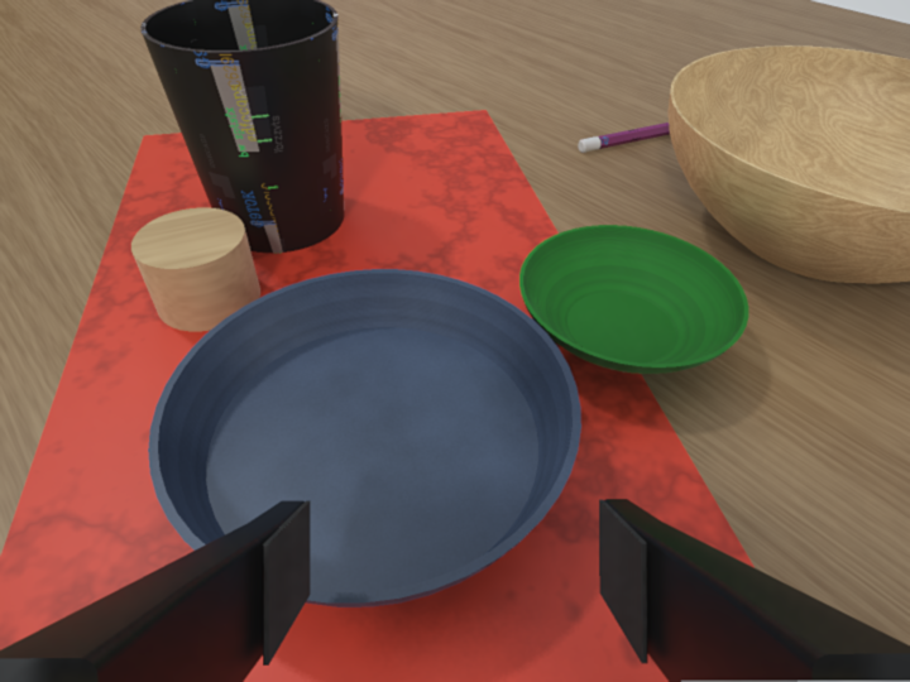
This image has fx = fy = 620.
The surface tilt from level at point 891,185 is 42°.
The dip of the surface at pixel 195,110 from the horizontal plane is 85°.
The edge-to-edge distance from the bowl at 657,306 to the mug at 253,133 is 11.3 centimetres.
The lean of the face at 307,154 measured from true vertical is 5°.
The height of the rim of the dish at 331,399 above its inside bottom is 2.4 centimetres.
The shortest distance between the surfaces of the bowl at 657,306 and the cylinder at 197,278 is 12.5 centimetres.
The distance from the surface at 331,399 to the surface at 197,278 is 8.2 centimetres.
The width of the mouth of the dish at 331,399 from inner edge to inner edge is 14.1 centimetres.
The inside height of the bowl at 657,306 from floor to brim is 2.3 centimetres.
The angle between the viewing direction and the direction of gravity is 46°.
